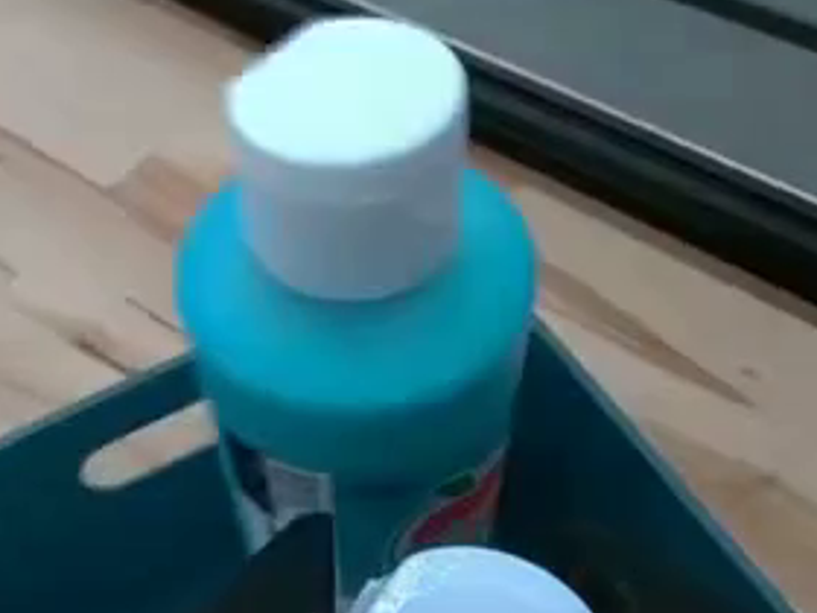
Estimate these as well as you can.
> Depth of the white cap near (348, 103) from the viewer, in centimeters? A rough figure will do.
10 cm.
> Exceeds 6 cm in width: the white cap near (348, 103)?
No.
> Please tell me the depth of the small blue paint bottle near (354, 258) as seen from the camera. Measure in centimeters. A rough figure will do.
11 cm.
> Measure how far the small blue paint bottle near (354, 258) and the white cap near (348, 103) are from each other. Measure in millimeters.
17 mm.
